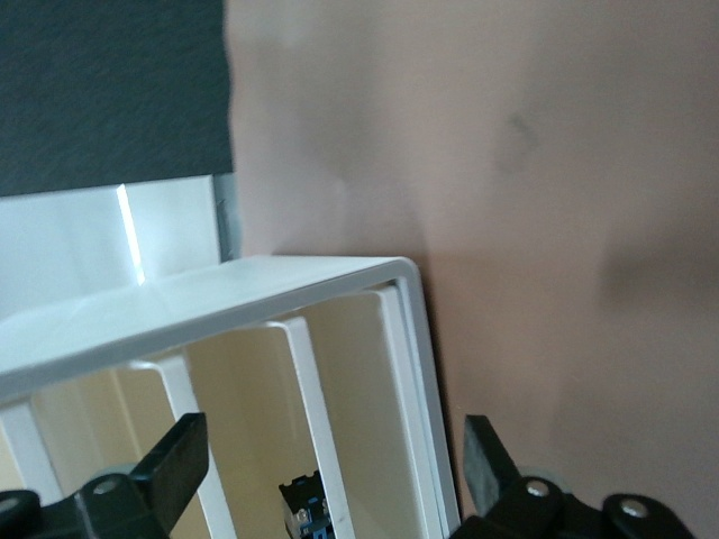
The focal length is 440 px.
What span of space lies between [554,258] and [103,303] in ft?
1.195

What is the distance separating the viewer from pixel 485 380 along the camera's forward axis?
25.9cm

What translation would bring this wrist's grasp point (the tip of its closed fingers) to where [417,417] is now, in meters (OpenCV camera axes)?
(0.047, 0.035, 0.130)

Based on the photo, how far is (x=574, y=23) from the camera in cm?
16.8

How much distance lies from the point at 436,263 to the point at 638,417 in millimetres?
136

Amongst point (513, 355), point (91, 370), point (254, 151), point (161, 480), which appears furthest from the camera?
point (254, 151)

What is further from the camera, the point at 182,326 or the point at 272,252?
the point at 272,252

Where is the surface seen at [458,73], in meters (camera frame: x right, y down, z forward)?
(0.050, -0.105, 0.226)

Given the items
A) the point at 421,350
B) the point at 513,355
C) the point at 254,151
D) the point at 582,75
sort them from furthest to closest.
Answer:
the point at 254,151, the point at 421,350, the point at 513,355, the point at 582,75

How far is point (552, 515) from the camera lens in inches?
3.73

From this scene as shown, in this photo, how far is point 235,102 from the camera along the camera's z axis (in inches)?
22.69

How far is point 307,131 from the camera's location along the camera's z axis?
402 mm

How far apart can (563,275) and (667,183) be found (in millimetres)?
58

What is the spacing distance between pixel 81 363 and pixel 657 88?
0.259 meters

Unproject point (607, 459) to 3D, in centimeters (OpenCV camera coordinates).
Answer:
(11.2, 8.5, 19.7)

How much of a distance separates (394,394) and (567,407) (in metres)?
0.122

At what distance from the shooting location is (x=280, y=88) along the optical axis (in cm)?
43.5

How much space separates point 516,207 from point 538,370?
0.274 feet

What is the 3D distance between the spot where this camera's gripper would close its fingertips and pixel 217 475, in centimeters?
10.4

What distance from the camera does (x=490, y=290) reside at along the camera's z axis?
240mm

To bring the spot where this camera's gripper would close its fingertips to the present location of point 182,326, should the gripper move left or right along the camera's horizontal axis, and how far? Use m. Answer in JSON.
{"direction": "left", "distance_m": 0.080}

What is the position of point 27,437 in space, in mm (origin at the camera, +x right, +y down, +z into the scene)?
(-155, 75, 200)

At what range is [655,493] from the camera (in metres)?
0.180

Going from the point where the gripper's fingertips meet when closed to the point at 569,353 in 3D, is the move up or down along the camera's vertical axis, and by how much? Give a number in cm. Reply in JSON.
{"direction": "up", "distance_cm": 2.5}

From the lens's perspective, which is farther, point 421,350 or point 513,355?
point 421,350

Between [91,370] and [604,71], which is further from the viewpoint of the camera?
[91,370]

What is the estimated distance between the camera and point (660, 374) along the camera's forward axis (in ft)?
0.552
